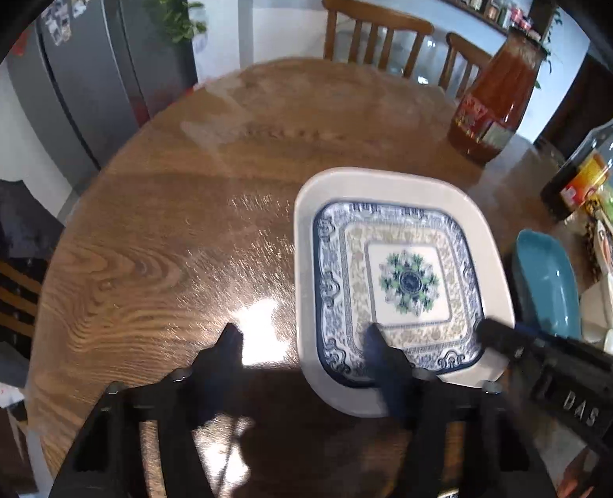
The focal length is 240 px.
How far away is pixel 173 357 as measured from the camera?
0.359ft

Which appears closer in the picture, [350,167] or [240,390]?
[240,390]

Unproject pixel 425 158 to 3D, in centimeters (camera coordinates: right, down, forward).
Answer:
(11.7, -9.1, 20.9)

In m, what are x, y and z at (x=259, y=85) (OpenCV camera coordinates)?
(-0.058, -0.208, 0.252)

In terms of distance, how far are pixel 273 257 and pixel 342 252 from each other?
42 millimetres

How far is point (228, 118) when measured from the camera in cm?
21.0

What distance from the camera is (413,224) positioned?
160mm

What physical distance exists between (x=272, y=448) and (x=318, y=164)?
195 mm

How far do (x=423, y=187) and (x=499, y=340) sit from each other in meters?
0.119

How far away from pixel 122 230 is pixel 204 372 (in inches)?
5.25

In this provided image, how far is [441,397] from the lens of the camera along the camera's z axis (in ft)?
0.192

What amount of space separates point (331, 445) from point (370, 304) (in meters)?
0.083

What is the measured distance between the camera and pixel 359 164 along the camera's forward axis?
190 mm

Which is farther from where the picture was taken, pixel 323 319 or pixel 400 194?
pixel 400 194

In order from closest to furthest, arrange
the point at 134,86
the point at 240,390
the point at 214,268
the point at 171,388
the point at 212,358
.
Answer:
the point at 171,388 < the point at 212,358 < the point at 240,390 < the point at 214,268 < the point at 134,86

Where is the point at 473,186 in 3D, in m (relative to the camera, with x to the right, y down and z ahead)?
(0.173, -0.067, 0.203)

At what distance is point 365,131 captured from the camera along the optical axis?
0.707 feet

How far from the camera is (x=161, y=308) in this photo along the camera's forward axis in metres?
0.122

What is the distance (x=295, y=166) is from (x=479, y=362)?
197 millimetres

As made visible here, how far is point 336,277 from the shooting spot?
0.449 ft

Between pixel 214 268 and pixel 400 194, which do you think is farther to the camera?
pixel 400 194

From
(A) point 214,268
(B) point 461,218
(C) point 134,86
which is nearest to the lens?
(A) point 214,268

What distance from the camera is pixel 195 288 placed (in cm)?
13.0
